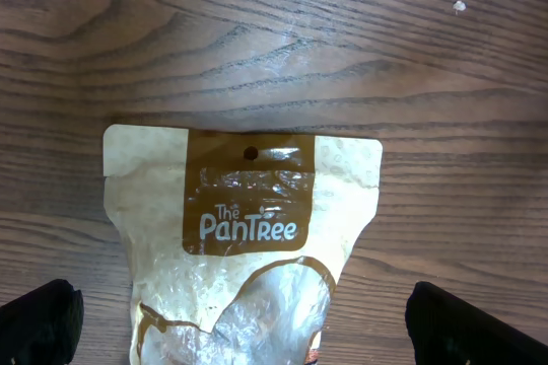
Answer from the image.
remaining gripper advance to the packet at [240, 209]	3.1 in
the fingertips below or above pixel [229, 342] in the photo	above
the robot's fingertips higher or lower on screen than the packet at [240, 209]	lower
